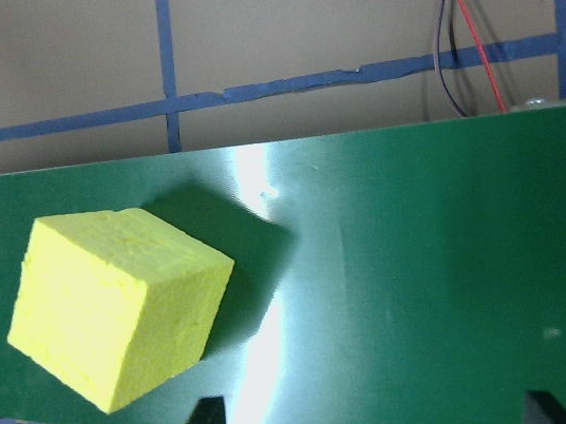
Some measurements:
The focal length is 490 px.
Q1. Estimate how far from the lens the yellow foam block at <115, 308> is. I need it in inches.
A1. It's about 7.4 inches away.

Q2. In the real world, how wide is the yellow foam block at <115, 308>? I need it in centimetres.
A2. Probably around 8.4 centimetres.

